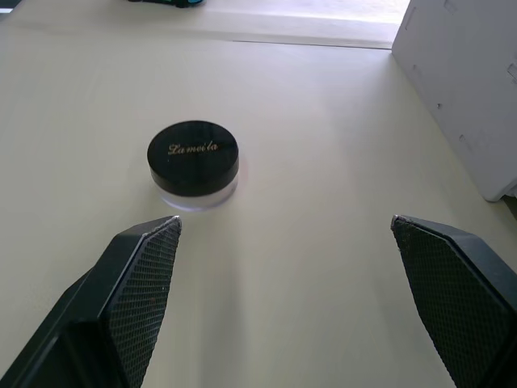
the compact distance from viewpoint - 0.182 meters
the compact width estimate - 0.050 meters
